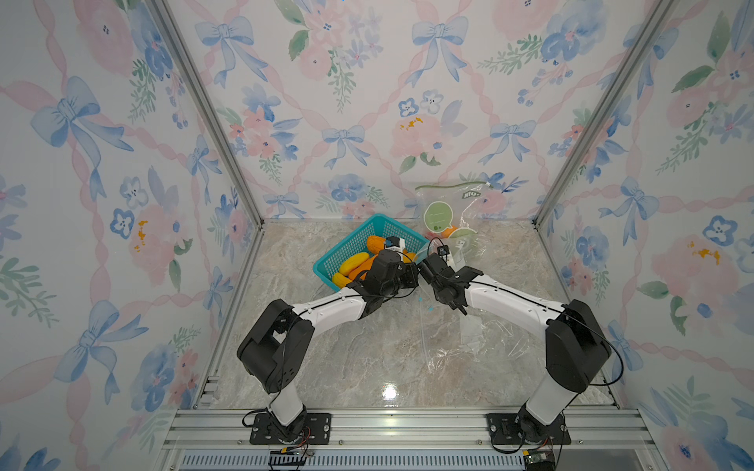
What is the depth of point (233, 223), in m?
1.090
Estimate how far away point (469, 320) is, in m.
0.951
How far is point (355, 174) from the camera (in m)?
1.098
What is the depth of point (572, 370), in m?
0.465
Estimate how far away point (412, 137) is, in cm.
98.5
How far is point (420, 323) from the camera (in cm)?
93.8
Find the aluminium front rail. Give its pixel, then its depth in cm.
(628, 430), 80.9 cm
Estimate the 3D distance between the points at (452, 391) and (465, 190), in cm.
61.2
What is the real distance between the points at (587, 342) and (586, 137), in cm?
76.4
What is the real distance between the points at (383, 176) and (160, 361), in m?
0.865
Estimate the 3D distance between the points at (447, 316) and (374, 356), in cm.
27.2
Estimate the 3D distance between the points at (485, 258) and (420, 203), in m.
0.300
